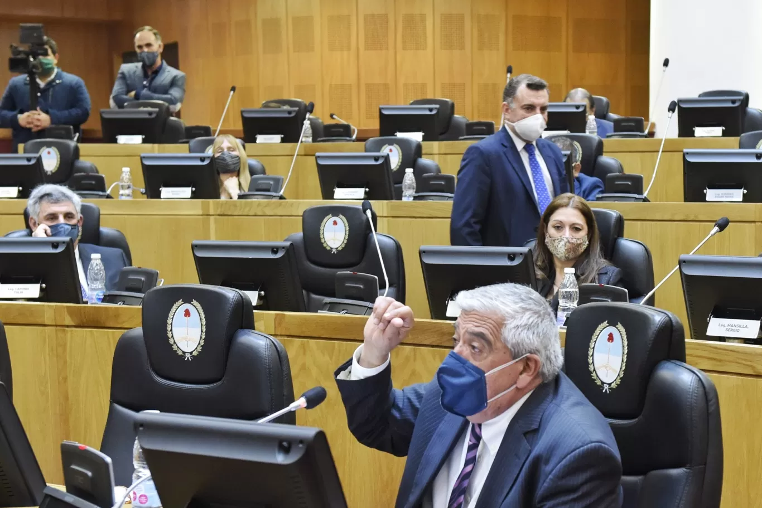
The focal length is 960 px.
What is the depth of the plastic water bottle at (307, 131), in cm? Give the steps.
Edges: (307, 118), (307, 142)
Physical size parallel to the image plane ≈ 19.6 cm
Apparent size = 142 - 118 = 24 px
Depth = focal length · physical size / apparent size = 960 · 19.6 / 24 = 784.0 cm
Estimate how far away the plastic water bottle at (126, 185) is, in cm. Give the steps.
Edges: (125, 167), (125, 199)
Physical size parallel to the image plane ≈ 21.3 cm
Apparent size = 199 - 167 = 32 px
Depth = focal length · physical size / apparent size = 960 · 21.3 / 32 = 639.0 cm
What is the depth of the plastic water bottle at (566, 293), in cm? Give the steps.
Edges: (565, 267), (564, 326)
Physical size parallel to the image plane ≈ 20.7 cm
Apparent size = √((565 - 564)² + (326 - 267)²) = 59 px
Depth = focal length · physical size / apparent size = 960 · 20.7 / 59 = 336.8 cm
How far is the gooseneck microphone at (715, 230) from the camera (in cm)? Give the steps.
Edges: (640, 304), (728, 218)
Physical size parallel to the image plane ≈ 41.5 cm
Apparent size = √((728 - 640)² + (304 - 218)²) = 123 px
Depth = focal length · physical size / apparent size = 960 · 41.5 / 123 = 323.9 cm
